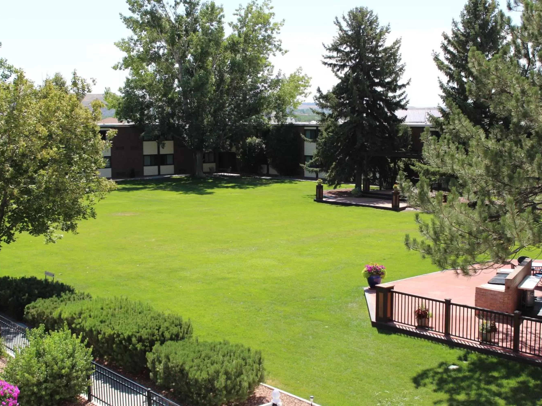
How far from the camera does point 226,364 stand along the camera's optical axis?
10.1 metres

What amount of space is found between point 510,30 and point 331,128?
26.3 meters

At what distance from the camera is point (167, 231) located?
2754cm

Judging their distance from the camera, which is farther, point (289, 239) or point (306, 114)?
point (306, 114)

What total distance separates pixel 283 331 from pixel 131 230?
15319 millimetres

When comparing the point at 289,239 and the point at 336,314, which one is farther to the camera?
the point at 289,239

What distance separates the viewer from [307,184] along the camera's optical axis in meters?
47.3

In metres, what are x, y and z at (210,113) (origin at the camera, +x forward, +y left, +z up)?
(51.10, 5.36, 7.92)

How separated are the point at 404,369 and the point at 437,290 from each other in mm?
5500

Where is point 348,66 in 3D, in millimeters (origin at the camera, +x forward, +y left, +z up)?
(39760, -5323, 9434)

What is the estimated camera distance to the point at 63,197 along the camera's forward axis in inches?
639

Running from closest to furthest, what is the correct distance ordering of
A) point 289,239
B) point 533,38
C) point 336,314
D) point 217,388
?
point 217,388
point 533,38
point 336,314
point 289,239

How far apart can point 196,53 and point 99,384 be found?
1638 inches

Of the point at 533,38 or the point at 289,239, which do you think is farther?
the point at 289,239

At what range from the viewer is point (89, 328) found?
12285mm

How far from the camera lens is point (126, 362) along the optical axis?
38.3 feet

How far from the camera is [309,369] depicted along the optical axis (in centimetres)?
1207

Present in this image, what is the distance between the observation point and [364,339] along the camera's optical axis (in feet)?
44.7

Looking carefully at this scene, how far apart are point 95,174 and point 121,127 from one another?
118ft

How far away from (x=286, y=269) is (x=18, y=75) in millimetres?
10363

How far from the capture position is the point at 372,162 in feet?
131

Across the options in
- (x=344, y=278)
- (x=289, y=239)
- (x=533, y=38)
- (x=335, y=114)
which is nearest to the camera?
(x=533, y=38)

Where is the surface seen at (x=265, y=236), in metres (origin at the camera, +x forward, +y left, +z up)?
(25.93, 0.24, -1.52)
